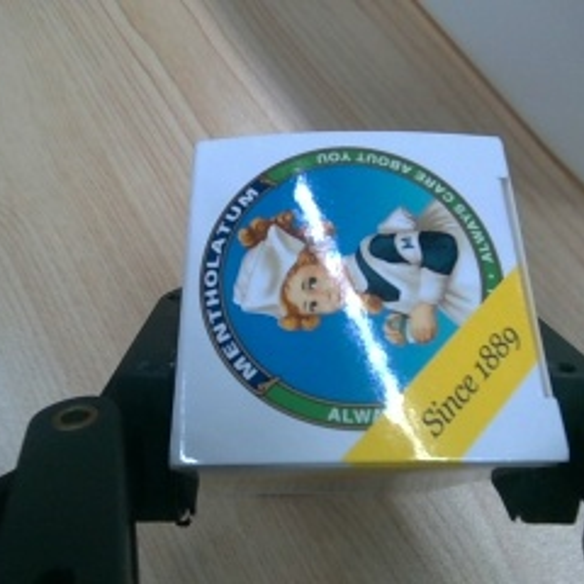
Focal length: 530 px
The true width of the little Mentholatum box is 43 mm.
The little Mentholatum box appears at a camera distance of 63 mm.
